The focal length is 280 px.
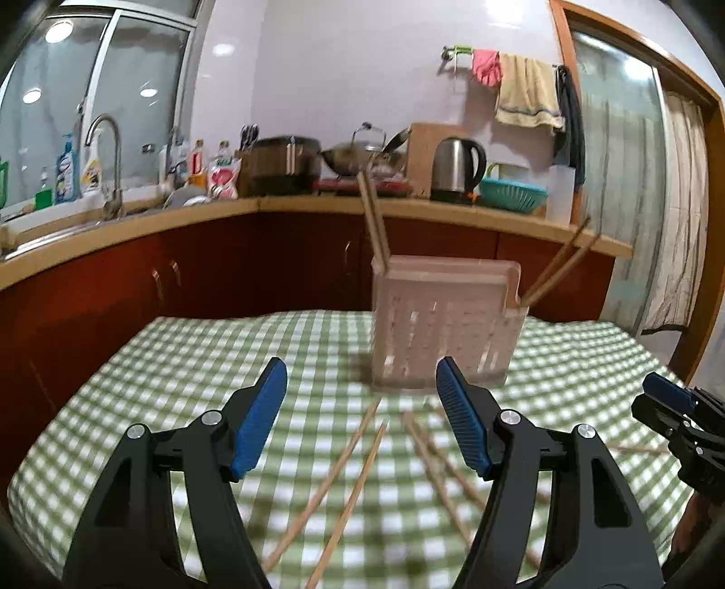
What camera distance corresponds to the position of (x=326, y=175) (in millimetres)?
1053

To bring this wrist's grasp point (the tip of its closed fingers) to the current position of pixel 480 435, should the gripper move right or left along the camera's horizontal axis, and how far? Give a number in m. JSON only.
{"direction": "right", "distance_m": 0.036}

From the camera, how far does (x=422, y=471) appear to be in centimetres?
20.7

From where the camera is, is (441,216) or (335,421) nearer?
(335,421)

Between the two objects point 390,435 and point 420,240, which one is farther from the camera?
point 420,240

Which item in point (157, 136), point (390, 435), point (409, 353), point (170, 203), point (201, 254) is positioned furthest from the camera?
point (157, 136)

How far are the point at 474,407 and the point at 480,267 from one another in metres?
0.27

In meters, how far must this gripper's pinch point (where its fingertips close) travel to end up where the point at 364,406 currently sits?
0.18

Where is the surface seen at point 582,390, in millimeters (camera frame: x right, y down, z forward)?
(309, 137, 285)

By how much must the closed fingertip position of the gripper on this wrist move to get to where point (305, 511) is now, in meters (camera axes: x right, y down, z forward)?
(-0.044, 0.134, 0.034)

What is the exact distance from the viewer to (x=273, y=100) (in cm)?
123.9

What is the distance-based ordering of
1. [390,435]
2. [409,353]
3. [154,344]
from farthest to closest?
[154,344] > [409,353] > [390,435]

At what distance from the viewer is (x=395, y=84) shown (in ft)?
3.38

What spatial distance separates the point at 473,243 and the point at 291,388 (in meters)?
0.56

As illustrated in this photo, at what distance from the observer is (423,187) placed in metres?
1.11

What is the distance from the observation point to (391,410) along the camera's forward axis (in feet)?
0.93

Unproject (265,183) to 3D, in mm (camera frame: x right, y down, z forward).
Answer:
(-350, -395, 913)

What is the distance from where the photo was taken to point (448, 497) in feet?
0.58

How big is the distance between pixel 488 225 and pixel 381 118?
0.85m

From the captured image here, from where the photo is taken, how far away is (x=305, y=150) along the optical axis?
0.92 metres

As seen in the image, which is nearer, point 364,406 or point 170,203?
point 364,406

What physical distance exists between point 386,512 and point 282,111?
1650 millimetres

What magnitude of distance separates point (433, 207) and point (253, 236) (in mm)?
558

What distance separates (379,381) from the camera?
30.6 cm

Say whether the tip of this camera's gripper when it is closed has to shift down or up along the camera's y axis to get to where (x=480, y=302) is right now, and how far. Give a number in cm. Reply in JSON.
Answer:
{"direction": "up", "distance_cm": 2.5}

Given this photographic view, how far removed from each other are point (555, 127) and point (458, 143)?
1.753 ft

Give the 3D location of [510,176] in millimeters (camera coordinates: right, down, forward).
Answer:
(542, -428, 854)
